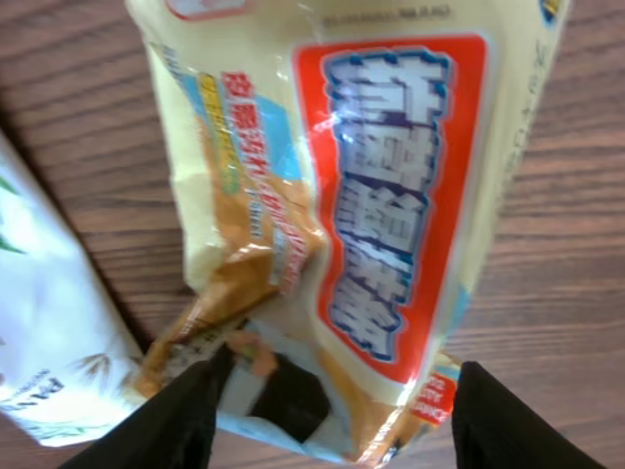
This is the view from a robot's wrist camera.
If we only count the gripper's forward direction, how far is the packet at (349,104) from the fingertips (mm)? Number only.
29
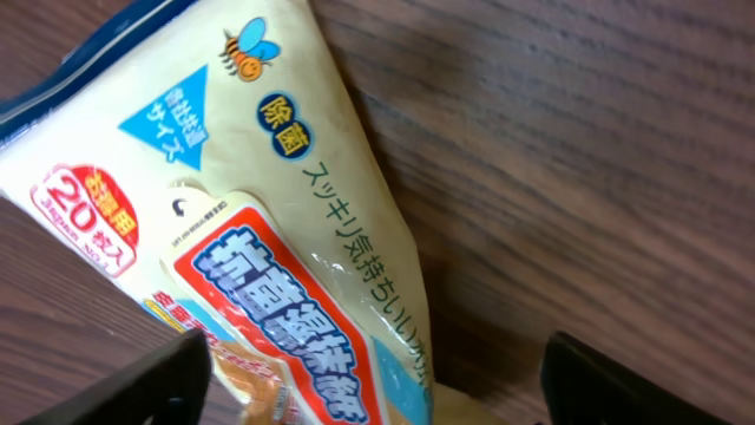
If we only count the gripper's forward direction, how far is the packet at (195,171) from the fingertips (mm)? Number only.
36
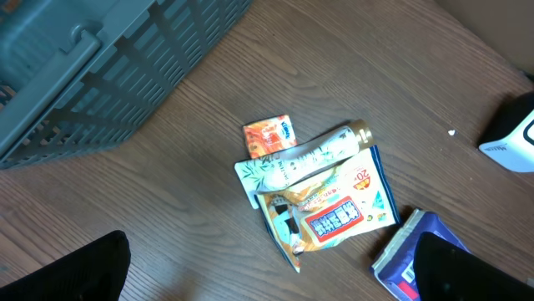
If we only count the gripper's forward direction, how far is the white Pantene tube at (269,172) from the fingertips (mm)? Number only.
284
